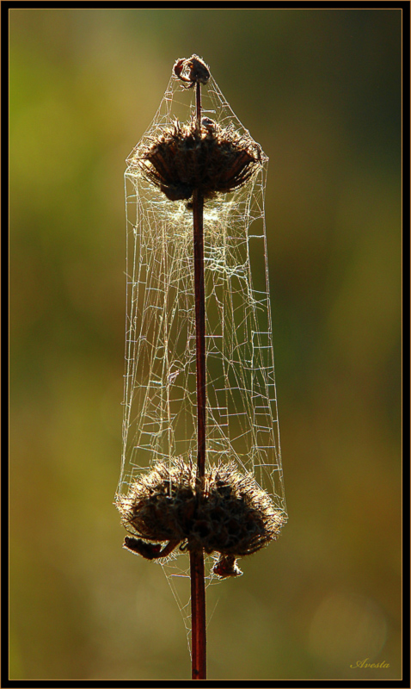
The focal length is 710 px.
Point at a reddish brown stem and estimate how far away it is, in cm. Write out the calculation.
Location: (199, 341)
Opposite edges: (199, 87), (199, 677)
Size in the image = 677 − 87 = 590 px
True size ≈ 14.5 cm
Depth = focal length × true size / size in the image = 710 × 14.5 / 590 = 17.4 cm
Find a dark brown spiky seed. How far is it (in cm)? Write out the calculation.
Location: (199, 512)
Opposite edges: (116, 504), (283, 521)
Size in the image = √((283 − 116)² + (521 − 504)²) = 168 px
True size ≈ 3.9 cm
Depth = focal length × true size / size in the image = 710 × 3.9 / 168 = 16.5 cm
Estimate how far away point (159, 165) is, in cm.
17.4
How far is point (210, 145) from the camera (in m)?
0.17
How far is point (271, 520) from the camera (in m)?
0.17
